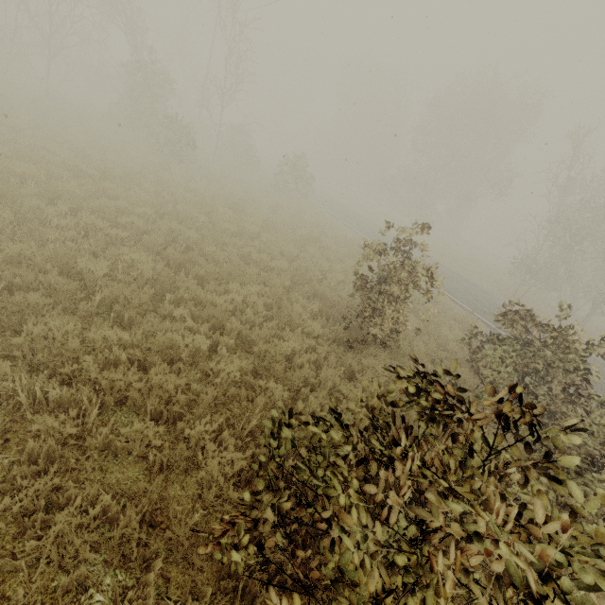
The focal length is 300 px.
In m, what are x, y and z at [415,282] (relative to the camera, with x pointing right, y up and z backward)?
(2.26, 0.41, -6.05)

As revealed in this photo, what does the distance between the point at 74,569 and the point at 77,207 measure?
866 centimetres

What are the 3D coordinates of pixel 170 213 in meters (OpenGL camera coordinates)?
(-4.29, 2.91, -9.85)

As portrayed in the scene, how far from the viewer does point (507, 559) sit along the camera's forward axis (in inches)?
47.5

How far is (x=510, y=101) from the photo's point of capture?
94.8 ft

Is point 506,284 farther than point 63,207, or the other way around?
point 506,284

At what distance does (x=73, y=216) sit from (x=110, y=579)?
7961 mm

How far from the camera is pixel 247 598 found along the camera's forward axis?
112 inches

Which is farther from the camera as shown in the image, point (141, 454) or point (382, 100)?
point (382, 100)

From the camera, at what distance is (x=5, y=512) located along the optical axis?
104 inches

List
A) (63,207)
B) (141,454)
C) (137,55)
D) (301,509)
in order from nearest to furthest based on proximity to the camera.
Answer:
1. (301,509)
2. (141,454)
3. (63,207)
4. (137,55)

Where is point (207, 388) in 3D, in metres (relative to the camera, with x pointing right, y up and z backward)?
(-1.45, -1.30, -4.61)

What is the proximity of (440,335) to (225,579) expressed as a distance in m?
8.19

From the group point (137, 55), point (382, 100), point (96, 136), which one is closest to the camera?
point (96, 136)

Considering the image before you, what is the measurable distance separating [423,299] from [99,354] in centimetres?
1199

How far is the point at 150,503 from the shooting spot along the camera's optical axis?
2994 mm

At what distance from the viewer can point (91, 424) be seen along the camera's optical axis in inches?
136

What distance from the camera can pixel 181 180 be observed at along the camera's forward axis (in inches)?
549

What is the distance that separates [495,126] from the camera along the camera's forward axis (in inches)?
1166

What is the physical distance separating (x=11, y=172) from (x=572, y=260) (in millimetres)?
30171

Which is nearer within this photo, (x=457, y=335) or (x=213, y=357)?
(x=213, y=357)

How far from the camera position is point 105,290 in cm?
546
